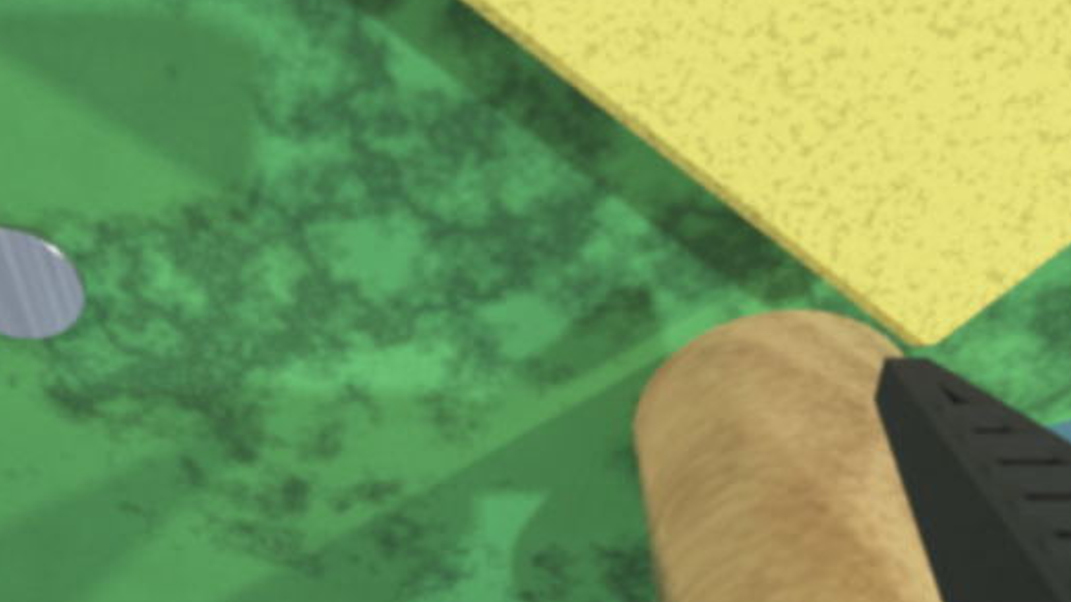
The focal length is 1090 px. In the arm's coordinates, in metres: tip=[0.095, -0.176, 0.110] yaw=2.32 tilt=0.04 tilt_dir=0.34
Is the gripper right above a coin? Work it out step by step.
Coin: pixel (15, 280)
Going straight down, the gripper lands at: (410, 116)
Offset right in the image ≈ -0.058 m
Offset up in the image ≈ -0.027 m
Image right, in the arm's axes = (cos(yaw), sin(yaw)) = (cos(2.32), sin(2.32)) = (-0.681, 0.732)
Image up, in the arm's axes = (-sin(yaw), cos(yaw)) = (-0.732, -0.681)
Move = offset right · image right + offset up · image up = -0.058 · (-0.681, 0.732) + (-0.027) · (-0.732, -0.681) = (0.059, -0.024) m
New position = tip + move = (0.095, -0.176) + (0.059, -0.024) = (0.154, -0.200) m
Distance to move = √(0.059² + (-0.024)²) = 0.064 m
Lined up (within 0.02 m)? 0.064 ≥ 0.02, so no
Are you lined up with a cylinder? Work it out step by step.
Cylinder: pixel (794, 565)
Going straight down, the gripper lands at: (410, 116)
Offset right in the image ≈ 0.048 m
Offset up in the image ≈ -0.034 m
Image right, in the arm's axes = (cos(yaw), sin(yaw)) = (cos(2.32), sin(2.32)) = (-0.681, 0.732)
Image up, in the arm's axes = (-sin(yaw), cos(yaw)) = (-0.732, -0.681)
Move = offset right · image right + offset up · image up = 0.048 · (-0.681, 0.732) + (-0.034) · (-0.732, -0.681) = (-0.008, 0.058) m
New position = tip + move = (0.095, -0.176) + (-0.008, 0.058) = (0.087, -0.118) m
Distance to move = √((-0.008)² + 0.058²) = 0.059 m
Lined up (within 0.02 m)? 0.059 ≥ 0.02, so no
